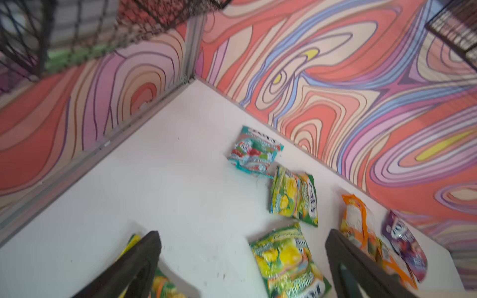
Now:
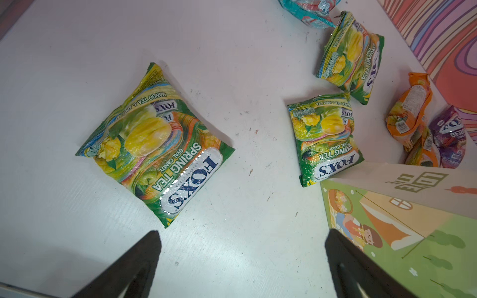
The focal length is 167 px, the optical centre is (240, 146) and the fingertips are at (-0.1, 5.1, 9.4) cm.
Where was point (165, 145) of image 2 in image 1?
out of view
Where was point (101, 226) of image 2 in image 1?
out of view
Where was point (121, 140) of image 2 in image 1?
out of view
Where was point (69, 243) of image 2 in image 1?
out of view
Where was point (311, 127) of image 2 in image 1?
[272, 263]
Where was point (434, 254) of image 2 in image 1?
out of view
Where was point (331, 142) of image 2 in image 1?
[293, 276]
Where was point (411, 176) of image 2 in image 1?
out of view
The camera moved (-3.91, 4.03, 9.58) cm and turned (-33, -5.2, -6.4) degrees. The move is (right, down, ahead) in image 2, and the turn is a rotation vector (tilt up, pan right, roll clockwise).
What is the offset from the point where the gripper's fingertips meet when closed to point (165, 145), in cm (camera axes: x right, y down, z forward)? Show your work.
In image 1: out of view, so can't triangulate
Estimated depth: about 20.0 cm
Right of the camera = (x - centre x) * depth / focal length = (165 - 240) * 20.0 / 167 = -9.0 cm
Down from the camera = (y - centre y) * depth / focal length = (145 - 146) * 20.0 / 167 = -0.1 cm
From the fingertips = (right, down, depth) - fingertips = (-9.0, -0.1, 20.0) - (-0.1, 5.1, 9.4) = (-8.9, -5.2, 10.6) cm
Between the fingers? no
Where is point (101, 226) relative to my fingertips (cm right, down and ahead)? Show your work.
In image 1: out of view, so can't triangulate
Estimated depth: about 21.0 cm
Right of the camera: about -17.5 cm
Down from the camera: about 9.4 cm
From the fingertips = (right, down, depth) - fingertips = (-17.5, 9.4, 21.0) - (-0.1, 5.1, 9.4) = (-17.4, 4.3, 11.6) cm
Between the fingers? no
